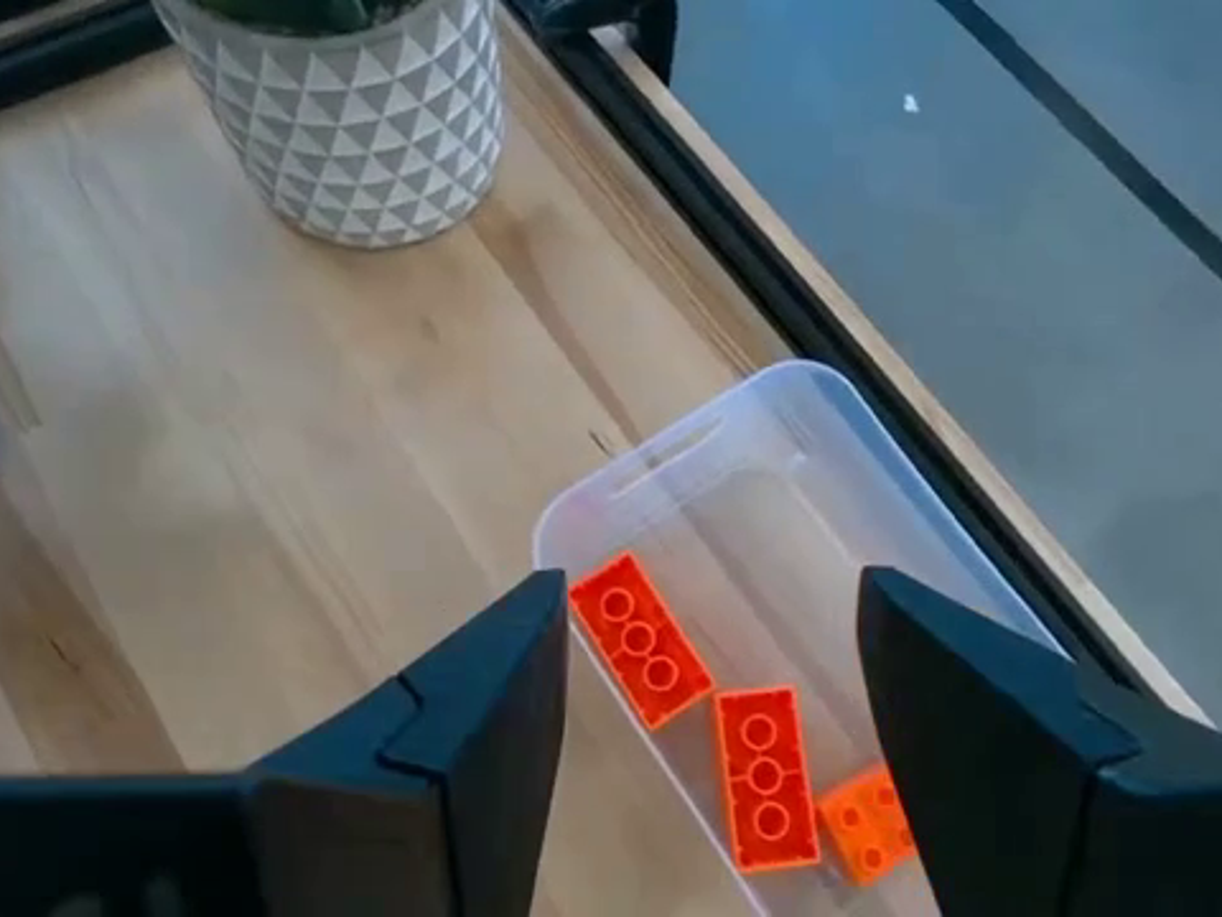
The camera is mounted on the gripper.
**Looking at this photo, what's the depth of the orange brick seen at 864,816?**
About 32.0 centimetres.

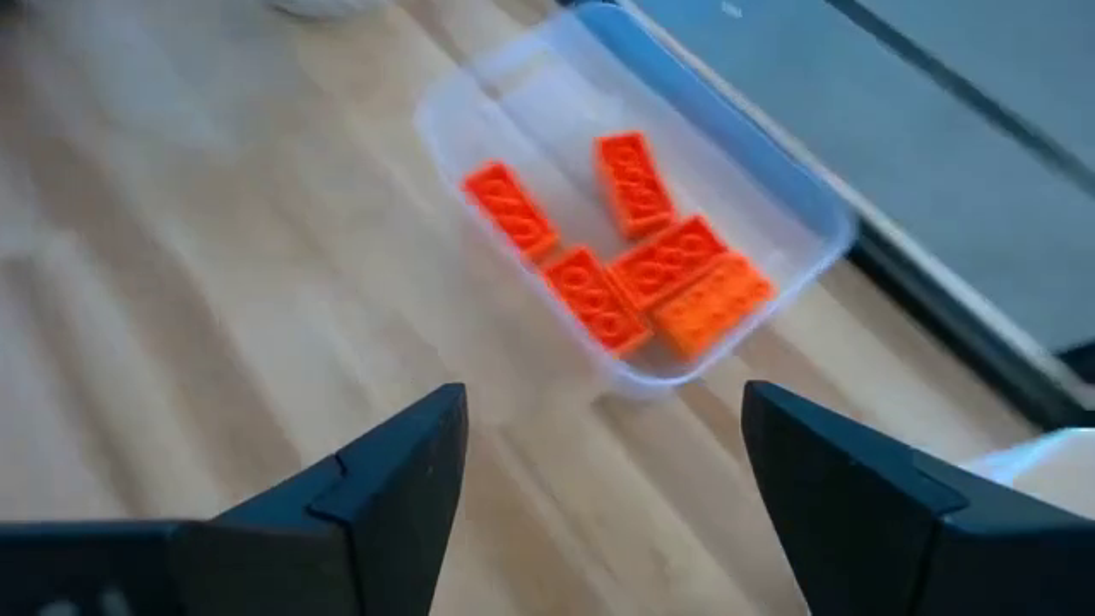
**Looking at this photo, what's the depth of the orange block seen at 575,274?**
About 31.2 centimetres.

